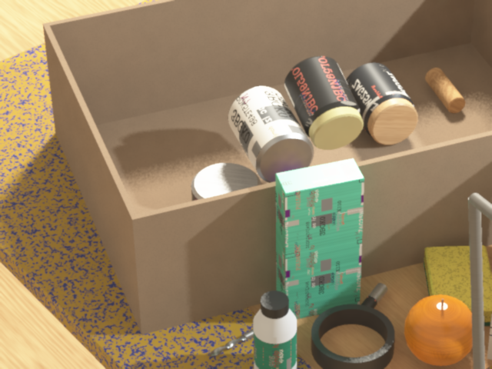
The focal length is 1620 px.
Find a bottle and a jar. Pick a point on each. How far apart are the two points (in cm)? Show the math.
Bottle: at (274, 333), depth ≈ 171.2 cm
Jar: at (324, 102), depth ≈ 191.4 cm
Offset in the image plane ≈ 26.1 cm
Depth offset = 191.4 − 171.2 = 20.2 cm
Straight-line distance = √(offset in the image plane² + depth offset²) = √(26.1² + 20.2²) = 33.0 cm
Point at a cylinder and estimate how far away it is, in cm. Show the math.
Position in the image: (445, 90)
Edge pixels: (437, 96), (452, 84)
Size in the image = √((452 − 437)² + (96 − 84)²) = 19 px
Physical size ≈ 2.5 cm
Depth = focal length × physical size / size in the image = 1620 × 2.5 / 19 = 213.2 cm
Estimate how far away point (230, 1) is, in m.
2.073
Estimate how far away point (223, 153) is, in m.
2.069
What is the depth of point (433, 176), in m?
1.824
